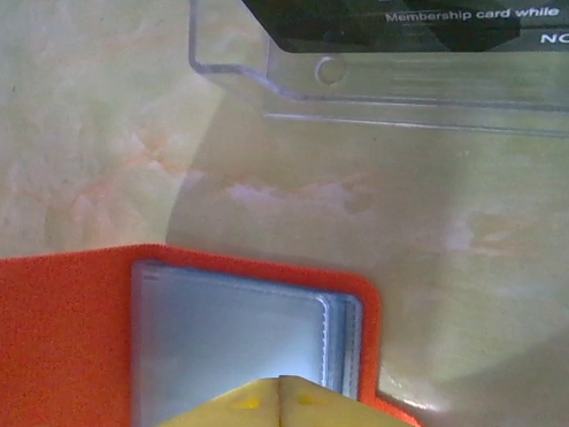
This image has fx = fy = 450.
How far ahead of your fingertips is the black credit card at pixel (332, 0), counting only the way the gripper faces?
2.6 centimeters.
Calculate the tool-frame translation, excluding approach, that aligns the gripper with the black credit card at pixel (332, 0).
Right by 1.0 centimeters, then up by 7.5 centimeters.
